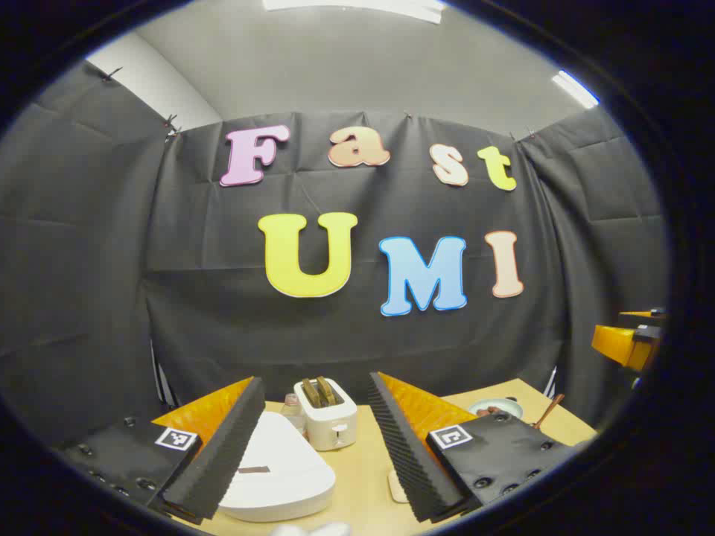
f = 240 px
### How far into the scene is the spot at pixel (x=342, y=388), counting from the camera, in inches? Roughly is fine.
32 in

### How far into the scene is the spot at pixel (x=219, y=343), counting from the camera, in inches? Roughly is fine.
30 in

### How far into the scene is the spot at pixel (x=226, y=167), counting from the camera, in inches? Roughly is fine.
33 in

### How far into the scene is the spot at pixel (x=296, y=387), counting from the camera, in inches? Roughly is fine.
25 in

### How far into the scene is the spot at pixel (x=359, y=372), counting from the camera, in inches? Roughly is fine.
33 in

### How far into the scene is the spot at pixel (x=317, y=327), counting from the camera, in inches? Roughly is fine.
33 in

